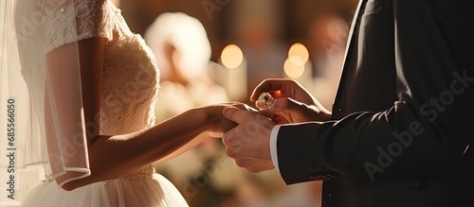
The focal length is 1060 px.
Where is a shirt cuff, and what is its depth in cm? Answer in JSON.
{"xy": [274, 146], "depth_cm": 185.9}
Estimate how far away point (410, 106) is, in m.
1.745
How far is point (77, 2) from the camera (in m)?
2.120
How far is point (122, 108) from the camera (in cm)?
228.6
